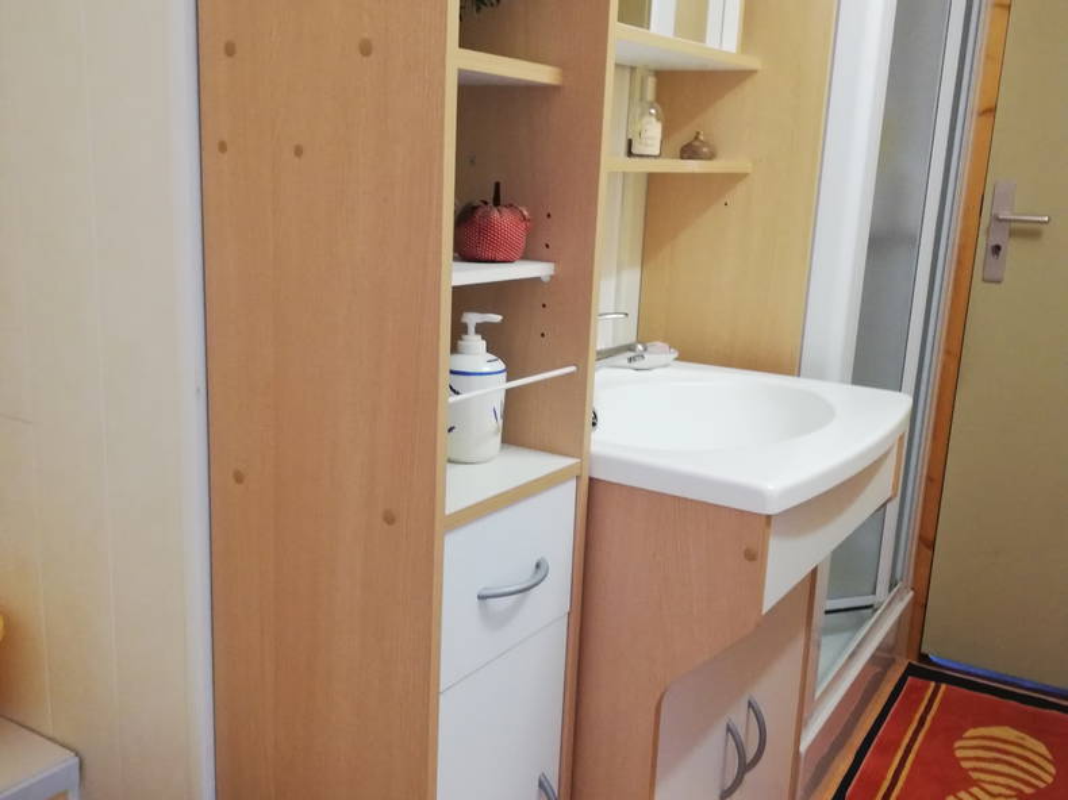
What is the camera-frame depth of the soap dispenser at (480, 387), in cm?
115.0
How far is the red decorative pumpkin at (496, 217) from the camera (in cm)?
111.7
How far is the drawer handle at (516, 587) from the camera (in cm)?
107.9
